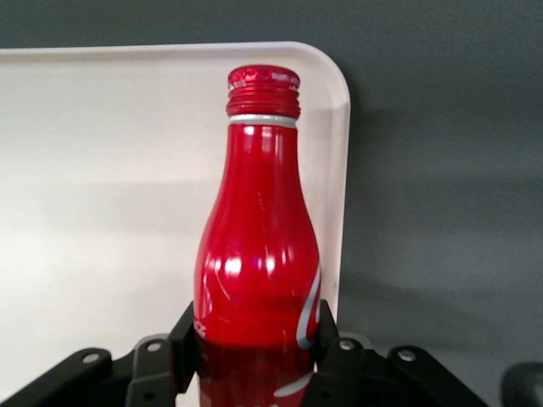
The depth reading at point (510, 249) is 18 centimeters.
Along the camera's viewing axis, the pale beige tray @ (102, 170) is 22 centimeters out.
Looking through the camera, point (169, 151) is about 21 centimeters away.
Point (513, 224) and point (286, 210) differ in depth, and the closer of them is point (286, 210).
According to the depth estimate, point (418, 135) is 18 centimeters from the camera.
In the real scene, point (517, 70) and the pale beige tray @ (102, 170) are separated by 25 centimeters, point to point.
